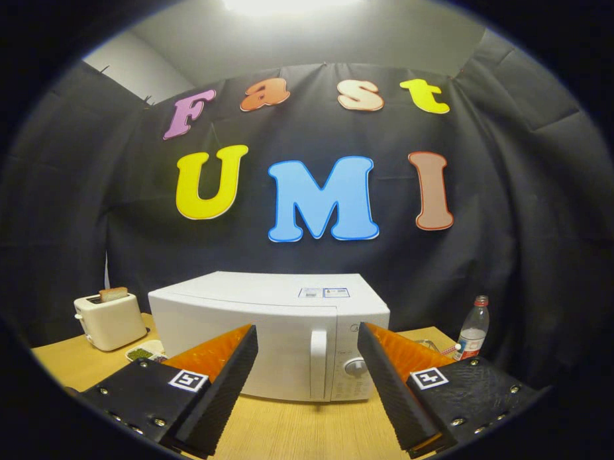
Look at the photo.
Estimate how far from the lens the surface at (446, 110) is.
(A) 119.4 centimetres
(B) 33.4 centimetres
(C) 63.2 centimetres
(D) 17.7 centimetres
(C)
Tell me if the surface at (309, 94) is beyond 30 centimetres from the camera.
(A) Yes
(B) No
(A)
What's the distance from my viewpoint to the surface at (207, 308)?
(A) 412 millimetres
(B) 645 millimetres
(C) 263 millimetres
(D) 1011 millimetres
(C)
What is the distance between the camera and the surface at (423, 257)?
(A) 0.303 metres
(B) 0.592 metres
(B)
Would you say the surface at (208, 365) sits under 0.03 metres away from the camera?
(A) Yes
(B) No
(B)
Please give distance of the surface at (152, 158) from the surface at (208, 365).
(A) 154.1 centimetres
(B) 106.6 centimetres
(B)
